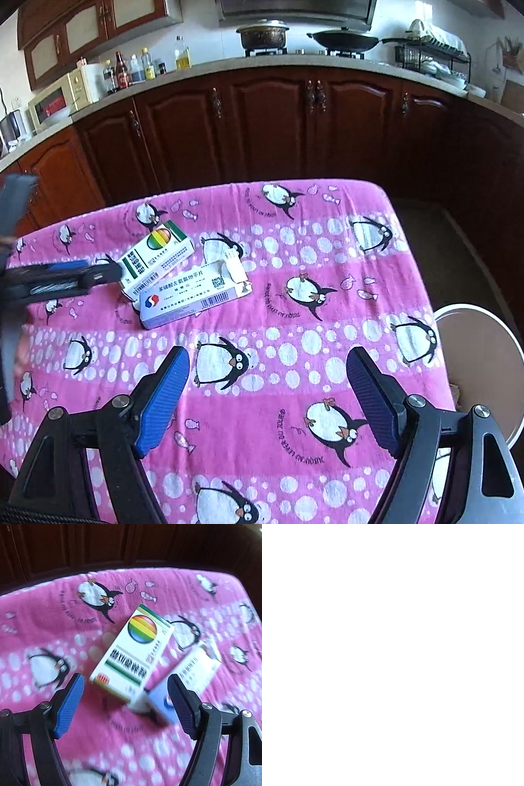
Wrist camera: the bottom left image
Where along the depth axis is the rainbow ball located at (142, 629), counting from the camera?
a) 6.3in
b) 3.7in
a

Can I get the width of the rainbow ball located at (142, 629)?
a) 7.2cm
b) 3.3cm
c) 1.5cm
b

